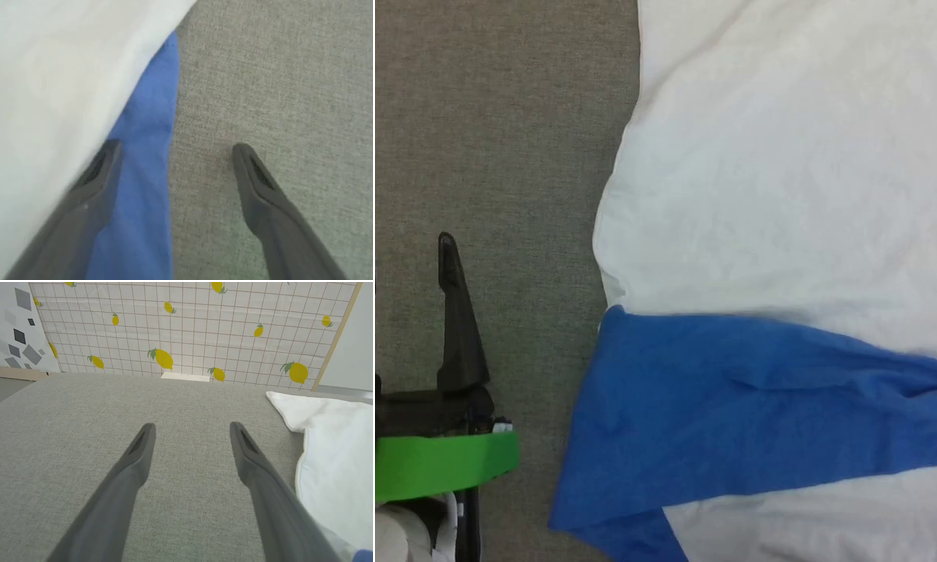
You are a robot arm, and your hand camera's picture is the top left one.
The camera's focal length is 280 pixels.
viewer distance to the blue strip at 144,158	0.104 m.
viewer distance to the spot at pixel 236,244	0.102 m.
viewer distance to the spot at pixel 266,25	0.122 m.
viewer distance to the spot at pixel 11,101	0.098 m.
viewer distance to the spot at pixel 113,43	0.102 m.
